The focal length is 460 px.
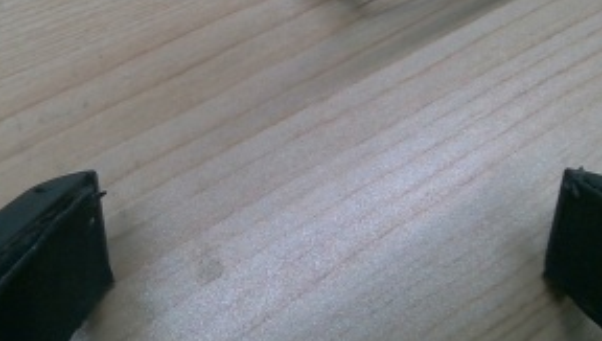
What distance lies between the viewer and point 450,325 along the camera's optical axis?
93mm

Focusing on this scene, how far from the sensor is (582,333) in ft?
0.31

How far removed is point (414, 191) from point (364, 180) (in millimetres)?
12

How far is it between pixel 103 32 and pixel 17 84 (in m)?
0.03

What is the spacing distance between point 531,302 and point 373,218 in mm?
36

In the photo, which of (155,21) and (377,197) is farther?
(155,21)

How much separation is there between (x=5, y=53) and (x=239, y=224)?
0.268 feet

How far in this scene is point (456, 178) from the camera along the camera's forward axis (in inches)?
4.23

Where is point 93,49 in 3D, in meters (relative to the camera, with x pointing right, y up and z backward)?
(-0.057, 0.033, -0.120)

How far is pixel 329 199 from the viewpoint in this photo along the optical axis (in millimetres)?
104

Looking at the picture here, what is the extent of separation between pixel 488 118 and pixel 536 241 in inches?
1.25

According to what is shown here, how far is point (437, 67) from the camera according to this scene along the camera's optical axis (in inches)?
4.76

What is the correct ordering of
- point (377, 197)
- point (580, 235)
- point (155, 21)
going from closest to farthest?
point (580, 235) → point (377, 197) → point (155, 21)

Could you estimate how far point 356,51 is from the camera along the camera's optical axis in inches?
4.83

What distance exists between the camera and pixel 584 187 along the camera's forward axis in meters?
0.08

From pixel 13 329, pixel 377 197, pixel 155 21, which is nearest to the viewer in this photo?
pixel 13 329

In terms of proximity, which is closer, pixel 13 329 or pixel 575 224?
pixel 13 329

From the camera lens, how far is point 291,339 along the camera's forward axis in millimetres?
91

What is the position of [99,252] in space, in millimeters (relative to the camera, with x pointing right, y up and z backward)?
(-36, -15, -80)

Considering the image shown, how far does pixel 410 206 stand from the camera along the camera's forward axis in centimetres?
10.4

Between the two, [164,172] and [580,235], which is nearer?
[580,235]

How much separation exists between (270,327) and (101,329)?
0.03 m

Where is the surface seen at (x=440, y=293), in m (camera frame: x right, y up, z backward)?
(0.029, -0.026, -0.096)
